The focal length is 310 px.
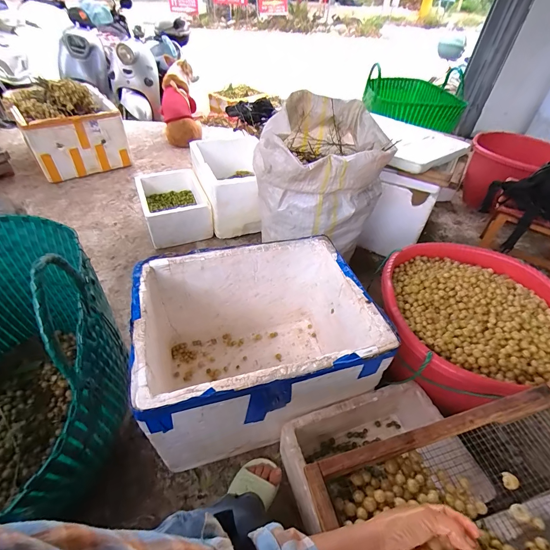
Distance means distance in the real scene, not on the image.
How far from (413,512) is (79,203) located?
1.687 meters

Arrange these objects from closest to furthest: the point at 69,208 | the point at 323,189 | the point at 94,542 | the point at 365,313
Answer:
the point at 94,542, the point at 365,313, the point at 323,189, the point at 69,208

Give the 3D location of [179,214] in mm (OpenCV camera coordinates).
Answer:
(-369, -232, 1207)

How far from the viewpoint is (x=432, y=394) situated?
69.2 cm

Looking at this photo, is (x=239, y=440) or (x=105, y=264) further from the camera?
(x=105, y=264)

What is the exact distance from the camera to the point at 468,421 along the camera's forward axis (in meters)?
0.490

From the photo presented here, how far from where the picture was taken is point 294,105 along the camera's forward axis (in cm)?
96.8

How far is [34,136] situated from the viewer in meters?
1.503

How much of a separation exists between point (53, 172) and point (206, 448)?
1648 millimetres

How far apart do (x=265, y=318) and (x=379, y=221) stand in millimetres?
615

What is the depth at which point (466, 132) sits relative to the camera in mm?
2192

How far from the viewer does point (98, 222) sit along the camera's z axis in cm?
136.9

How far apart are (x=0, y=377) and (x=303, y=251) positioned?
2.693ft

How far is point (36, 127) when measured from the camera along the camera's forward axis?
145.7 centimetres

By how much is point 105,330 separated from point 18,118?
61.48 inches

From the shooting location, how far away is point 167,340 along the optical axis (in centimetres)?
83.0

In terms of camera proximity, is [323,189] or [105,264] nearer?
[323,189]

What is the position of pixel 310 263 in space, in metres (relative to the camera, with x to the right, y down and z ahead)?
(0.098, -0.031, 0.855)

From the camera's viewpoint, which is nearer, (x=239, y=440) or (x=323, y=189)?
(x=239, y=440)

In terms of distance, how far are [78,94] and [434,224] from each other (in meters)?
1.869

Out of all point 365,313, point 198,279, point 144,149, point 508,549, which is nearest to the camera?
point 508,549

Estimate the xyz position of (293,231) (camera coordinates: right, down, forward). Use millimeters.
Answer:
(59, -137, 994)

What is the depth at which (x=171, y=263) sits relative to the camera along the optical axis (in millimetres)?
741
